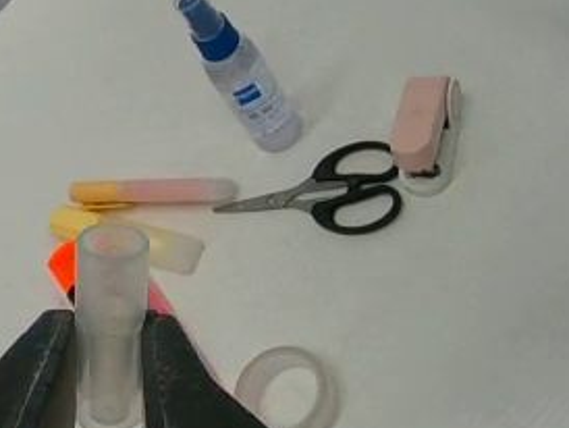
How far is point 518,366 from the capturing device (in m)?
0.406

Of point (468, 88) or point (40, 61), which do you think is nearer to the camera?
point (468, 88)

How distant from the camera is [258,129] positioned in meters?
0.493

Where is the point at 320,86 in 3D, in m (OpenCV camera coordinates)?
(0.021, -0.080, 0.523)

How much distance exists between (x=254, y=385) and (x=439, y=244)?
0.123 m

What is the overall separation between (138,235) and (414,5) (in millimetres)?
429

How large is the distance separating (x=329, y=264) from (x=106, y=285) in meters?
0.340

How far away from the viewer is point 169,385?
10.4 cm

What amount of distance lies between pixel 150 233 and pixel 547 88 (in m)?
0.241

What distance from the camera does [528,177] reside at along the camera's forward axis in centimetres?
44.9

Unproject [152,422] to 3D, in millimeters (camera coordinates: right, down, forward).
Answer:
(-15, 24, 92)

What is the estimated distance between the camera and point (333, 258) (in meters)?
0.465

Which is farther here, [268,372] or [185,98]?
[185,98]

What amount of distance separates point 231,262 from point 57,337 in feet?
1.192

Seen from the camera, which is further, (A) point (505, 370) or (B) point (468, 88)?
(B) point (468, 88)

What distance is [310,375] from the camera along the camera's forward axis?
0.434 meters

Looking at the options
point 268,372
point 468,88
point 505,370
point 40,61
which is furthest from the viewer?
point 40,61

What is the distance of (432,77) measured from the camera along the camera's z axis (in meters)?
0.461

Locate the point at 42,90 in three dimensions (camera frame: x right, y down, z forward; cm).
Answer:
(-18.8, -9.7, 61.6)

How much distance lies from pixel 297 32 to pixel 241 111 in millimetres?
103

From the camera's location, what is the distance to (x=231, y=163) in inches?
20.52

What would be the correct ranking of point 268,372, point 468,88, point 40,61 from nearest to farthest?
1. point 268,372
2. point 468,88
3. point 40,61

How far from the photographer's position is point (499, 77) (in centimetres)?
48.3
